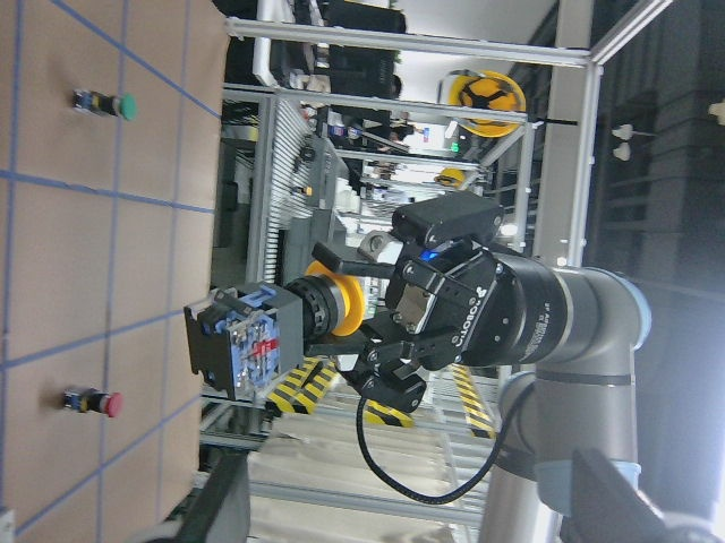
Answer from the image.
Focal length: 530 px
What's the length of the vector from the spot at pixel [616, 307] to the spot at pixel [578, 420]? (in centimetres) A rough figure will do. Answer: Approx. 10 centimetres
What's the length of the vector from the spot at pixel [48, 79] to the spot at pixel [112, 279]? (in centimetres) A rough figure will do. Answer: Approx. 34 centimetres
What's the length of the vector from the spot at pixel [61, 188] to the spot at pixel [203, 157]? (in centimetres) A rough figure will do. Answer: Approx. 53 centimetres
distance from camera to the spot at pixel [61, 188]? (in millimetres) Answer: Approx. 748 millimetres
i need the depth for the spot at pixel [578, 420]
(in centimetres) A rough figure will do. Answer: Approx. 42 centimetres
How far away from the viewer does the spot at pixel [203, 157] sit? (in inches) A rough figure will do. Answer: Approx. 49 inches
